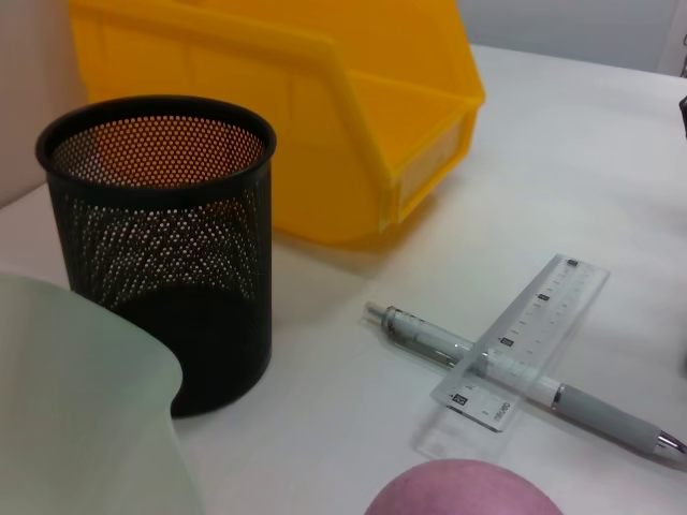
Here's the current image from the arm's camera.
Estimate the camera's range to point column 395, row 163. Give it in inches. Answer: 12.8
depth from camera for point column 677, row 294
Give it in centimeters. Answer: 35.2
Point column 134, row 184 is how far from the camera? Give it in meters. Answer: 0.277
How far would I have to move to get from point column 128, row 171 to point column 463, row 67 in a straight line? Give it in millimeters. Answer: 224
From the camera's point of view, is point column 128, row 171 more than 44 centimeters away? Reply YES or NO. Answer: NO
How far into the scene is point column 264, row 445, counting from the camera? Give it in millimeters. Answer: 254
